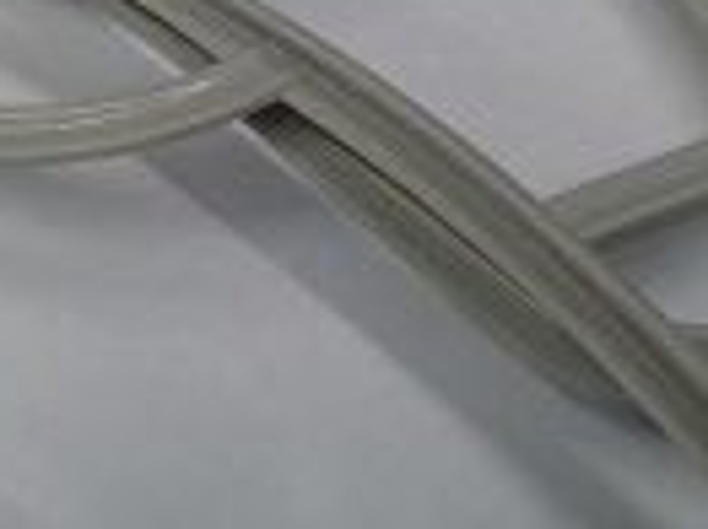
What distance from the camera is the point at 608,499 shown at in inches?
5.98

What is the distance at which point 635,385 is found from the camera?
14.9cm

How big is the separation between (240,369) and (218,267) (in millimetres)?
18

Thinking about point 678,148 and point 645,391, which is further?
point 678,148

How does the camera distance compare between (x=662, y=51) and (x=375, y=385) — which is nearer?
(x=375, y=385)

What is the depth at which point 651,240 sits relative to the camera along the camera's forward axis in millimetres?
173

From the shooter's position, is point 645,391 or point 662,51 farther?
point 662,51

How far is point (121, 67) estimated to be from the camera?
7.82 inches

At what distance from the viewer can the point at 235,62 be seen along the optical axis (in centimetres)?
17.1

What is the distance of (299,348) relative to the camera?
0.167 meters

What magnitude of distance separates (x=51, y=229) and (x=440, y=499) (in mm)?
73

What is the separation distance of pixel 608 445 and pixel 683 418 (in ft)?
0.039

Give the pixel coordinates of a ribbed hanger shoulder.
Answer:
(494, 251)

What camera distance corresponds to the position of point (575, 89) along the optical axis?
0.624 ft

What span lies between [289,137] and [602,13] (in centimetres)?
6.3

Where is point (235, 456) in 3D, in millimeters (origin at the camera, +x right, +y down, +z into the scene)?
(-16, 26, 158)

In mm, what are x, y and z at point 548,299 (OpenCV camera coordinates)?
(25, 4, 153)

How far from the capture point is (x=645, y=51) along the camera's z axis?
194 mm
